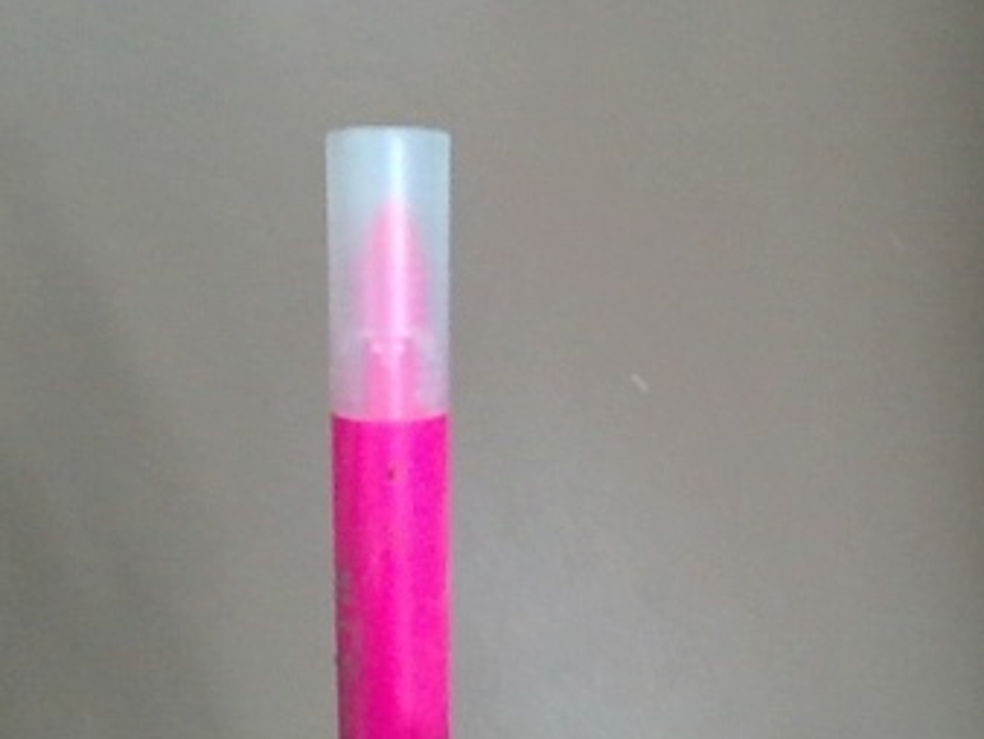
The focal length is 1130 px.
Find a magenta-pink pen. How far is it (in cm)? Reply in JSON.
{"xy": [391, 173], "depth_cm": 13.3}
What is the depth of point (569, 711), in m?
0.520
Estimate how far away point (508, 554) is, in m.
0.480
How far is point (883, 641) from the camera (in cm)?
57.2
